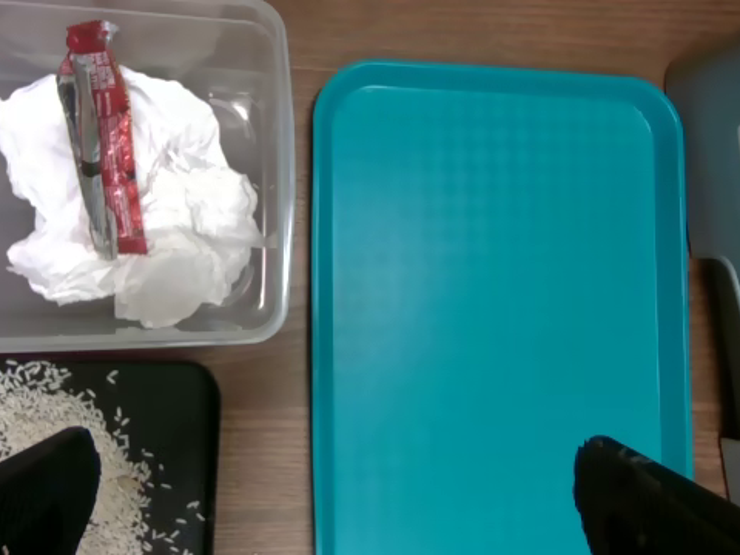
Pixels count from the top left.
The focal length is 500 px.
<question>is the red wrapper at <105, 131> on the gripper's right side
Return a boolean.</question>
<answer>false</answer>
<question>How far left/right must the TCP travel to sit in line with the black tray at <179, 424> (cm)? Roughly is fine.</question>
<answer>11 centimeters left</answer>
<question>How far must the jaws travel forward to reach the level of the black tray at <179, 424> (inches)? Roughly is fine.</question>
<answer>approx. 8 inches</answer>
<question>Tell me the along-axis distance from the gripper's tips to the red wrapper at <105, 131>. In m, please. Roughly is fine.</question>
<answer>approx. 0.21 meters</answer>
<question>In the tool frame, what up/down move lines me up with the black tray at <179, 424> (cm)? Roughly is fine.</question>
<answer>17 centimeters down</answer>
